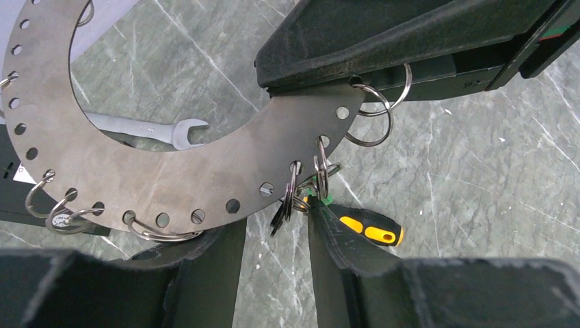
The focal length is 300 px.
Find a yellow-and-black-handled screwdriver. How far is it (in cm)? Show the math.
Location: (371, 225)
Endpoints: (329, 204), (401, 240)
Size in the image = sqrt((401 - 329)^2 + (240 - 204)^2) = 80 px
Physical size ≈ 7.6 cm
Distance = focal length * physical size / size in the image = 300 * 7.6 / 80 = 28.5 cm
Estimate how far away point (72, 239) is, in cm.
30.7
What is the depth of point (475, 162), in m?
0.329
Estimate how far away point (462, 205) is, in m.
0.315
